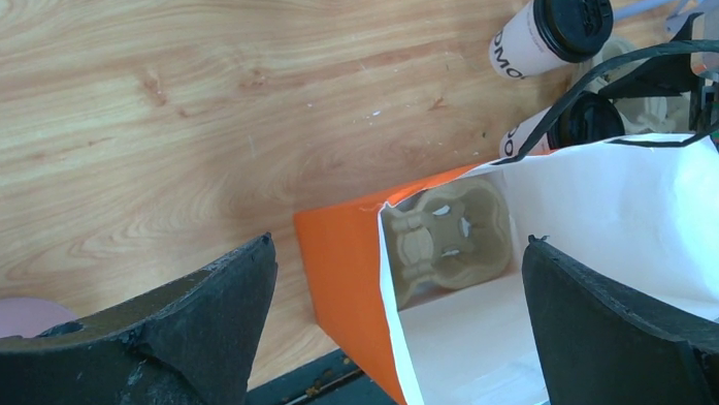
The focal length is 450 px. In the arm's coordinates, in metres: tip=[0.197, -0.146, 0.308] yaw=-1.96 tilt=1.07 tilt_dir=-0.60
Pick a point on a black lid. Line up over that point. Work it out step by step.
Black lid: pixel (573, 3)
Going straight down, the gripper lands at: (285, 252)
Offset right in the image ≈ 0.249 m
Offset up in the image ≈ 0.244 m
Image right, in the arm's axes = (cos(yaw), sin(yaw)) = (cos(-1.96), sin(-1.96)) = (-0.379, -0.925)
Image up, in the arm's axes = (-sin(yaw), cos(yaw)) = (0.925, -0.379)
Move = offset right * image right + offset up * image up = 0.249 * (-0.379, -0.925) + 0.244 * (0.925, -0.379) = (0.131, -0.323) m
New position = tip + move = (0.197, -0.146) + (0.131, -0.323) = (0.328, -0.469) m
Distance to move = sqrt(0.131^2 + (-0.323)^2) = 0.349 m
Lined up to begin with (within 0.02 m)? 0.349 >= 0.02, so no
